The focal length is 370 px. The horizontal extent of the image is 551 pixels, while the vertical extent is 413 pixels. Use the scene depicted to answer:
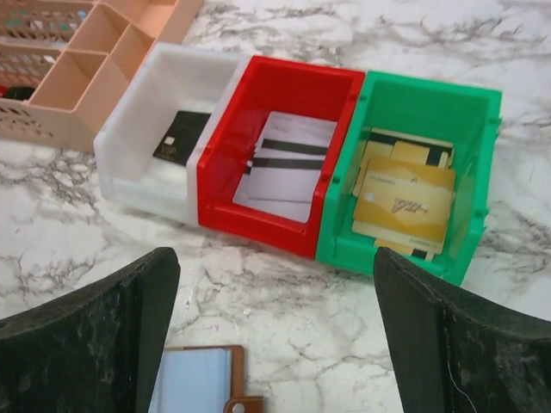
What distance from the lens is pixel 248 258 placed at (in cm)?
37.8

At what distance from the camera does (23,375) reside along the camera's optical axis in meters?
0.065

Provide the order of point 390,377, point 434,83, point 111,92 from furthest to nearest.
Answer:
point 111,92, point 434,83, point 390,377

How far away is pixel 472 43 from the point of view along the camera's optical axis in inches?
17.53

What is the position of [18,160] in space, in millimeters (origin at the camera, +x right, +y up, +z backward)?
(-336, 60, -496)

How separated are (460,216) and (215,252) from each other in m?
0.234

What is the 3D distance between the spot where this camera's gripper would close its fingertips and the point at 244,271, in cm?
23.0

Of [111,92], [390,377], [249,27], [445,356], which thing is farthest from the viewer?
[249,27]

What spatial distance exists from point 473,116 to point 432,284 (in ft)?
0.989

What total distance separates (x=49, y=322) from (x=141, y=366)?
4.5 centimetres

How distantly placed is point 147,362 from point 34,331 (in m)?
0.056

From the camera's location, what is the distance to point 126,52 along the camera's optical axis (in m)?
0.474

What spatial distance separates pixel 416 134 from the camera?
1.278ft

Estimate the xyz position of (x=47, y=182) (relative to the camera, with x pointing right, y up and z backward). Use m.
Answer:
(-0.283, 0.029, -0.470)

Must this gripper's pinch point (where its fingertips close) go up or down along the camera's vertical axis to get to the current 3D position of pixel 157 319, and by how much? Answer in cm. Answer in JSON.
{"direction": "down", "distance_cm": 1.9}

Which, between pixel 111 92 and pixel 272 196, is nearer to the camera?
pixel 272 196

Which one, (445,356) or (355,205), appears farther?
(355,205)

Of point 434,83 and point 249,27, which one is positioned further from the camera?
point 249,27

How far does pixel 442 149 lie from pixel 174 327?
322 mm

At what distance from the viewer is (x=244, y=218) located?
348 millimetres

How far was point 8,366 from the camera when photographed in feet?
0.201

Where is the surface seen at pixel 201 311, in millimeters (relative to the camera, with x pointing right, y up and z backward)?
(-71, -102, -364)

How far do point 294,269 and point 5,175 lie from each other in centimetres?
40.1

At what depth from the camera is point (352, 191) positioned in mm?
379

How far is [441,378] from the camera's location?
8.3cm

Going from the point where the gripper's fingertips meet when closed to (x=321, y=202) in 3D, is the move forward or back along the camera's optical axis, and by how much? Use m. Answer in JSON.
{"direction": "forward", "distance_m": 0.158}

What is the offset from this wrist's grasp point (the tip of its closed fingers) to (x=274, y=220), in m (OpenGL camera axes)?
(0.000, 0.007, -0.192)
